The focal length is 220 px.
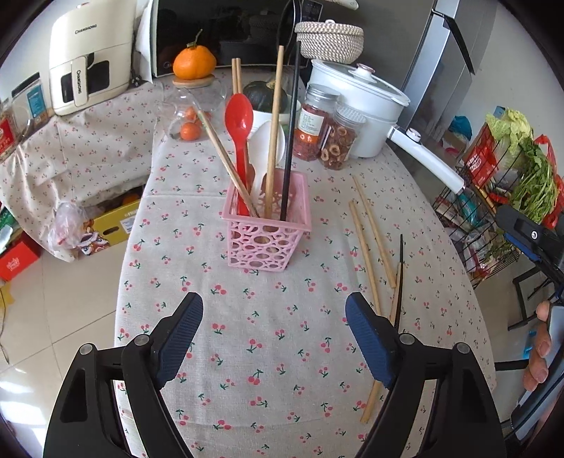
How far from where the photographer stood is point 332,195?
0.365m

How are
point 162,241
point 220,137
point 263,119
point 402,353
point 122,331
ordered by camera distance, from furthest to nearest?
point 220,137 → point 263,119 → point 162,241 → point 122,331 → point 402,353

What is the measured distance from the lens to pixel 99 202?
17.10 inches

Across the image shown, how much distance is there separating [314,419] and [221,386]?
106 millimetres

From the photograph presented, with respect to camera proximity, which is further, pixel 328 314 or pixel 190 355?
pixel 328 314

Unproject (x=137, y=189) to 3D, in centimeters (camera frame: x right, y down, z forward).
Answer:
(-41.1, -14.4, 53.9)

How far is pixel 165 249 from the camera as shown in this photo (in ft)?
0.829

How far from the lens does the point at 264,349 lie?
0.209 m

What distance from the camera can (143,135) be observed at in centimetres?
44.3

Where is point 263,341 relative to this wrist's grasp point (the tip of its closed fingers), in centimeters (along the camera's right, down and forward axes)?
(-1.3, 7.7, 8.4)

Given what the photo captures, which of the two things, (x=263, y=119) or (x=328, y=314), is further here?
(x=263, y=119)

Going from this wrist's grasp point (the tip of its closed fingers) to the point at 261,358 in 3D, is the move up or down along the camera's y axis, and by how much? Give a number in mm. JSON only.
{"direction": "down", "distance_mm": 92}

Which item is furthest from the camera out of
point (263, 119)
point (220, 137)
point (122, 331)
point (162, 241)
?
point (220, 137)

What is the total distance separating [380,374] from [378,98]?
425mm

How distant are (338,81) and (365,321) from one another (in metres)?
0.407

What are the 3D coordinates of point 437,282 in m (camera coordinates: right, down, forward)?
(0.285, 0.078, 0.297)

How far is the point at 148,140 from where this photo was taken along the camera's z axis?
46.1 cm

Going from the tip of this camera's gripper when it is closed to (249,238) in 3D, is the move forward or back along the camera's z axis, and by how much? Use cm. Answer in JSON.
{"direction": "forward", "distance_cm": 7.4}

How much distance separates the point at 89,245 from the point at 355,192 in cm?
73.6

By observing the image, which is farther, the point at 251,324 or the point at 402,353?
the point at 251,324

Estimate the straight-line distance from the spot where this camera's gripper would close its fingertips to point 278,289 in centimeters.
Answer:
12.6

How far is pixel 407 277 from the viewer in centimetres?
29.4

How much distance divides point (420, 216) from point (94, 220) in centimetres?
80.8

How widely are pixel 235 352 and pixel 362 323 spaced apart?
6.37 inches

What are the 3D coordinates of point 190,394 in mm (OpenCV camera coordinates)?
(-87, 158, 165)

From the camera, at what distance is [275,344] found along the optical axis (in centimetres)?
21.4

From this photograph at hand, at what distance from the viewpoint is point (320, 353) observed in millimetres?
214
